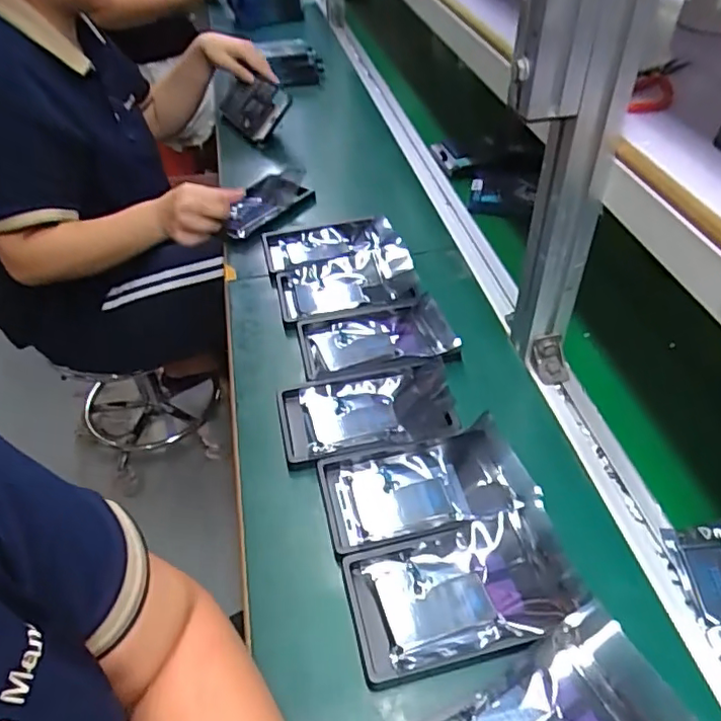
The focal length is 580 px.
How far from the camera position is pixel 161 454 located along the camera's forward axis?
1.423 meters

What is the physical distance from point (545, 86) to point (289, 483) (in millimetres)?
371

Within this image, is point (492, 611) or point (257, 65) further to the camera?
point (257, 65)

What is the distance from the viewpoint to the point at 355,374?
591mm

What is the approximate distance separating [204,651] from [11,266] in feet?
2.309

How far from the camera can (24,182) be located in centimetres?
76.6

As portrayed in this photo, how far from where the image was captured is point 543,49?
1.314 feet

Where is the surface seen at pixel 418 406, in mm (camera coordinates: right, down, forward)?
(53, 42, 534)

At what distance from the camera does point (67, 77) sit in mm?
802

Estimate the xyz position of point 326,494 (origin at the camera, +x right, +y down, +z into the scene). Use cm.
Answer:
(-2.9, 11.4, 49.8)

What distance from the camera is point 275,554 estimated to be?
0.454 metres

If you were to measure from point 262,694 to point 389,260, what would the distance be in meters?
0.491

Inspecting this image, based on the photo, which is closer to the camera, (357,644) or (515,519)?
(357,644)

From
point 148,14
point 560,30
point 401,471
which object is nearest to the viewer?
point 560,30

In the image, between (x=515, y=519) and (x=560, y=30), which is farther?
(x=515, y=519)

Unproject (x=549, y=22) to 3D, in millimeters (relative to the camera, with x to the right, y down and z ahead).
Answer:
(125, -224, 388)

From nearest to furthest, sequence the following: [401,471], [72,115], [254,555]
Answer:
[254,555]
[401,471]
[72,115]

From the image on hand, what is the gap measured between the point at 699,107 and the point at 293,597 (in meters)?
0.666

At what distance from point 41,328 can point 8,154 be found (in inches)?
14.52

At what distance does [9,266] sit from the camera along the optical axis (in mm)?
833

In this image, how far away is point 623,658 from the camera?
0.377 meters

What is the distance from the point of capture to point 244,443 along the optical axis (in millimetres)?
539

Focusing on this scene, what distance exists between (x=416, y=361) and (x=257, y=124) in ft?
2.111
